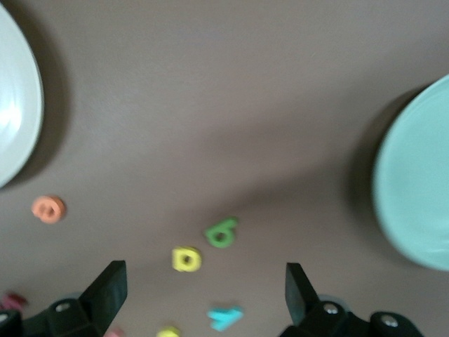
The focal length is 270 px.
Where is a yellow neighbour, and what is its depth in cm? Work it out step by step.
Pixel: (186, 259)
Edge pixels: (172, 259), (201, 259)
Span in pixels = 201 - 172 = 29 px
True span ≈ 3.2 cm
Depth = focal length · true span / span in pixels = 270 · 3.2 / 29 = 29.8 cm
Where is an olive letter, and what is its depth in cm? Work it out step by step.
Pixel: (222, 232)
Edge pixels: (209, 242), (235, 227)
Span in pixels = √((235 - 209)² + (242 - 227)²) = 30 px
True span ≈ 3.1 cm
Depth = focal length · true span / span in pixels = 270 · 3.1 / 30 = 27.9 cm
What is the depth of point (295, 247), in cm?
28.7
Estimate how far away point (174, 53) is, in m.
0.248
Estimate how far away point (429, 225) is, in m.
0.277
